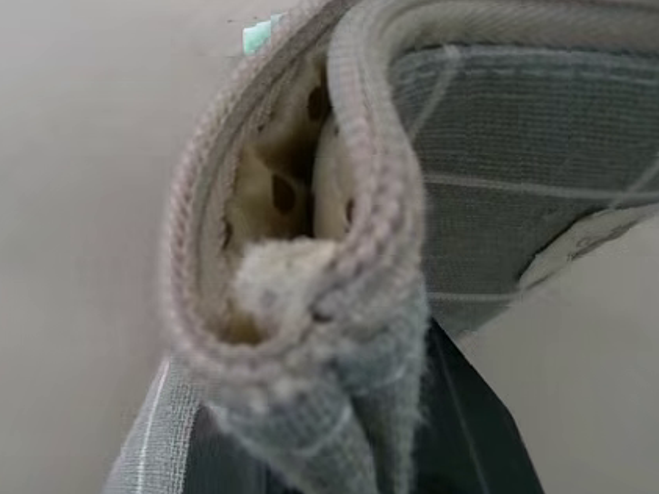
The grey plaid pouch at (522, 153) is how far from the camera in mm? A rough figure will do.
78 mm from the camera.
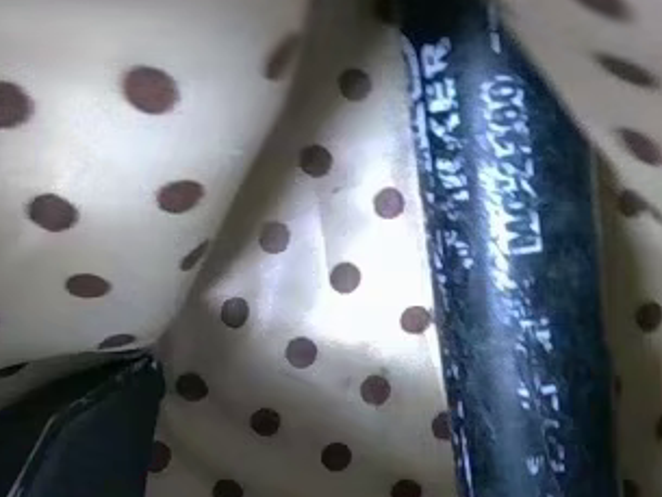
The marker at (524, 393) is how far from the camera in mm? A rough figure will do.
87 mm from the camera.
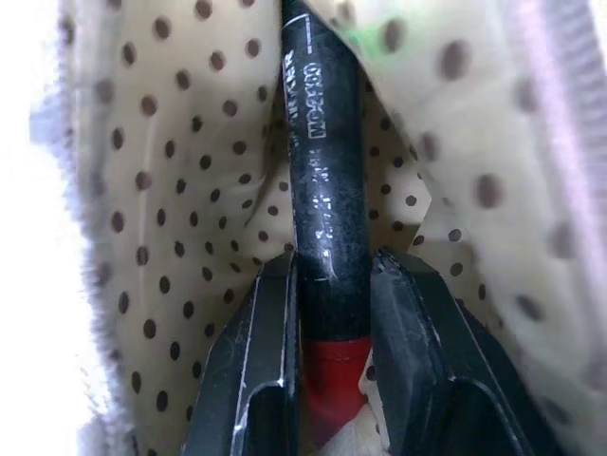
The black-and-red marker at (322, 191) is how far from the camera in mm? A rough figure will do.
89 mm from the camera.
